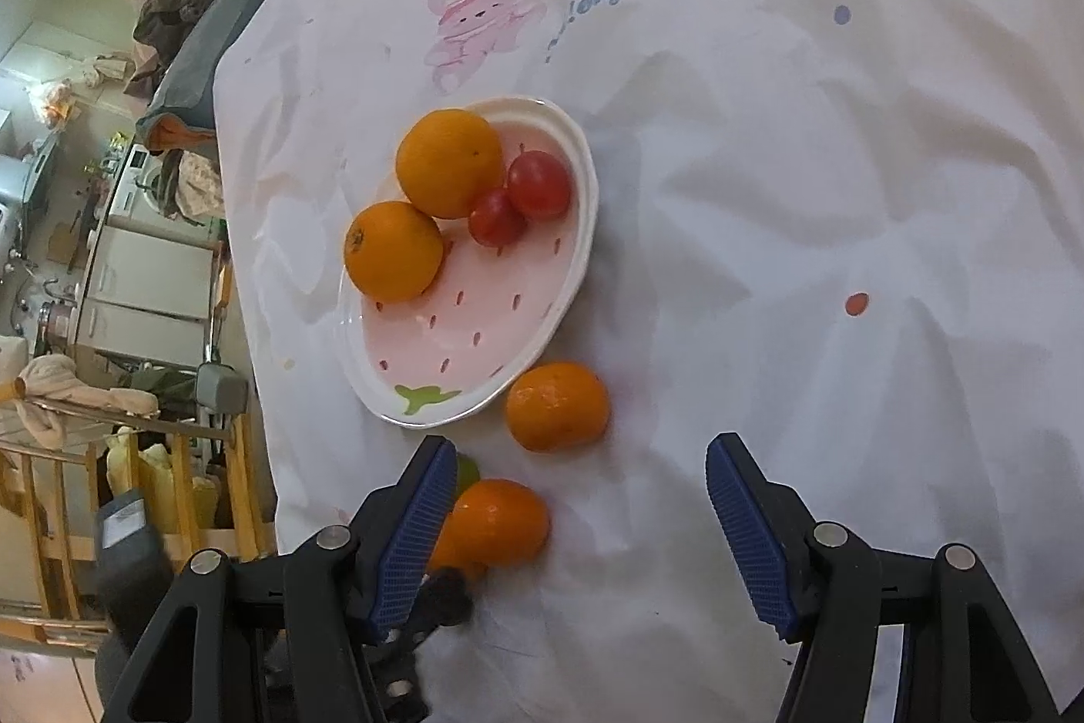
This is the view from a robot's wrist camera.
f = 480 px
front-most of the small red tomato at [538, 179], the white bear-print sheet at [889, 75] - The white bear-print sheet
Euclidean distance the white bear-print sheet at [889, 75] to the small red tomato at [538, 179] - 17.1cm
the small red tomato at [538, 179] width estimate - 3.3cm
